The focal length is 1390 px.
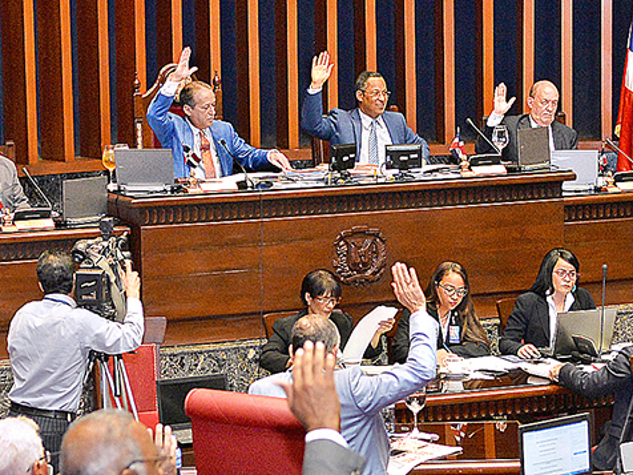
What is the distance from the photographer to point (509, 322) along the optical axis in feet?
20.1

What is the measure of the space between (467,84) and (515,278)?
330cm

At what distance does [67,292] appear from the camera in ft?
16.0

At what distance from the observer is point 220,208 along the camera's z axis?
21.6ft

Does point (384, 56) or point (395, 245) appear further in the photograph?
point (384, 56)

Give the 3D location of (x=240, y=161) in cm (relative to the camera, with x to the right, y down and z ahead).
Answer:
(-41, -41, 750)

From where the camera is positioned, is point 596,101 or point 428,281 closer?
point 428,281

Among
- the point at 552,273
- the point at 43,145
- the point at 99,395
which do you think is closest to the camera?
the point at 99,395

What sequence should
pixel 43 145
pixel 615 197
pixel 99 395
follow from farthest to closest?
1. pixel 43 145
2. pixel 615 197
3. pixel 99 395

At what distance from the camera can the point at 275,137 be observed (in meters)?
9.83

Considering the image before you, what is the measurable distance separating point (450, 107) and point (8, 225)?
4.29m

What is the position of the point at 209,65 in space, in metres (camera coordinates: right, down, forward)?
(-0.72, -1.15, 9.32)

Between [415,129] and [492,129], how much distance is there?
1.65 m

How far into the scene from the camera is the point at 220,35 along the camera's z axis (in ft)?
30.9

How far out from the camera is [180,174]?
7.21 m

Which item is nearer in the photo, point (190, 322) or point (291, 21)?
point (190, 322)

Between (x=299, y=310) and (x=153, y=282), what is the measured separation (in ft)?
2.37

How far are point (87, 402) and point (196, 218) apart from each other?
162 centimetres

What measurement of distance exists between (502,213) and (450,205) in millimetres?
297

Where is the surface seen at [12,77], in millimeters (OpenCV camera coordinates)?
(-1907, -1003, 8636)

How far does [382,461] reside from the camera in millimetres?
4080

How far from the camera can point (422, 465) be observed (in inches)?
174

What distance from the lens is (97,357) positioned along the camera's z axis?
497cm
